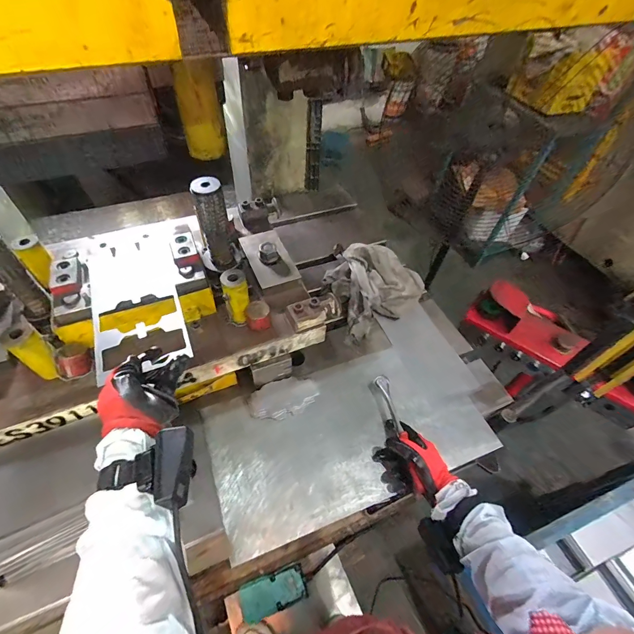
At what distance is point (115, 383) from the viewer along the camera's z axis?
39.4 centimetres

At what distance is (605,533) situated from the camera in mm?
1088

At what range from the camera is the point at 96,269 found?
0.56 meters

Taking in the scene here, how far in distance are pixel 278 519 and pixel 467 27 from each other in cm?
61.7

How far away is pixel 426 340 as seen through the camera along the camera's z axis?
777mm

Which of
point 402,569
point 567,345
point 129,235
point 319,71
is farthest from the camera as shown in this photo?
point 402,569

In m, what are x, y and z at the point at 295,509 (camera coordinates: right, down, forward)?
(-0.035, 0.314, 0.563)

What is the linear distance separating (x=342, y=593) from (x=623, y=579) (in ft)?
2.77

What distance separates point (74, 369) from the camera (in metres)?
0.52

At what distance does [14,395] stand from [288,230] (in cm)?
76.4

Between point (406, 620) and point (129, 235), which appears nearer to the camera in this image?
point (129, 235)

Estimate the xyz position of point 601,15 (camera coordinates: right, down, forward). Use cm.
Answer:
(18.4, -19.5, 22.9)

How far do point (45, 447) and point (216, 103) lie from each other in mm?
547

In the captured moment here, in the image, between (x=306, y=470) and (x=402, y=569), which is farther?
(x=402, y=569)

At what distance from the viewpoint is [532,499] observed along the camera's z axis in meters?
1.47

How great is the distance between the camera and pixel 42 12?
13.2 cm

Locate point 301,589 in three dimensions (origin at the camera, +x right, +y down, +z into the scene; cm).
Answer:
(-5.0, 85.7, 108.1)

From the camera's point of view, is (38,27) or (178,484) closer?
(38,27)

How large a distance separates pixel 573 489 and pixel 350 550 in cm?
92.0

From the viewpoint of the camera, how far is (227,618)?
1080mm

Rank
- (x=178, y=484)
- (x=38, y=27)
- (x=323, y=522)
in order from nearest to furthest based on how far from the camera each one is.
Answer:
(x=38, y=27) → (x=178, y=484) → (x=323, y=522)

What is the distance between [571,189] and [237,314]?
2256 millimetres

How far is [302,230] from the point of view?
106.6cm
